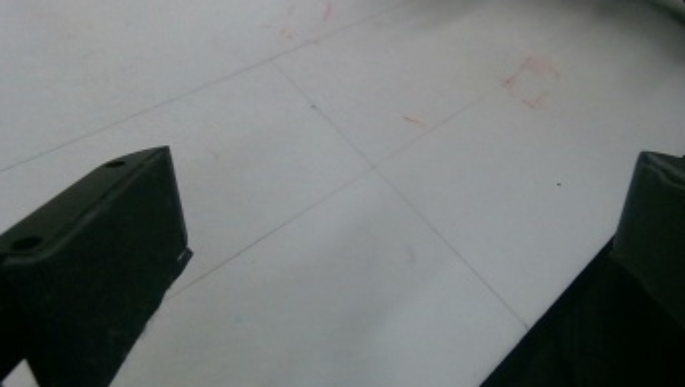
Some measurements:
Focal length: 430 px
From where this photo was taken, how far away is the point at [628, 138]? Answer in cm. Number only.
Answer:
26.2
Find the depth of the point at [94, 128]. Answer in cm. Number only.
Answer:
21.3
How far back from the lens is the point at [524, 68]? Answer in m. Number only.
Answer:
0.283
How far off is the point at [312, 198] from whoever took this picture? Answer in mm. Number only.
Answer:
208
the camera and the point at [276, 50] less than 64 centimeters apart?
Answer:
Yep
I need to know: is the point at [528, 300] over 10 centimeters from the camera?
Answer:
Yep
